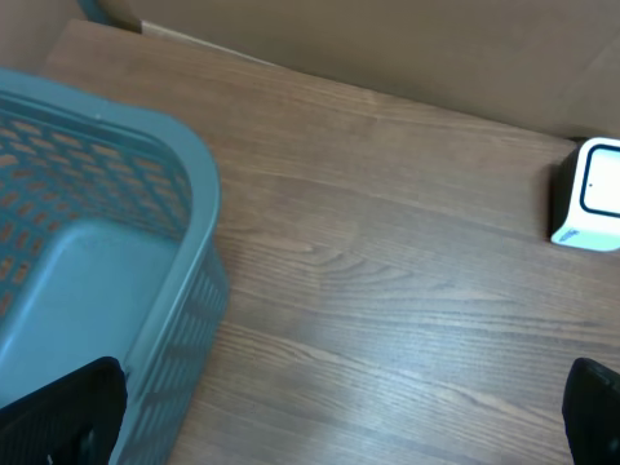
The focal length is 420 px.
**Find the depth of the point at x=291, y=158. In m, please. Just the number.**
0.594

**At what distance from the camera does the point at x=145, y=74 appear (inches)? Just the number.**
25.5

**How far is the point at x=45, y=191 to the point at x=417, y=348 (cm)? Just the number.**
45.5

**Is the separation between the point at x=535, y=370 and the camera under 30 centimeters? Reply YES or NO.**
NO

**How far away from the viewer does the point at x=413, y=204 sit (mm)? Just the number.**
565

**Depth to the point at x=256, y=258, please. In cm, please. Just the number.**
54.9

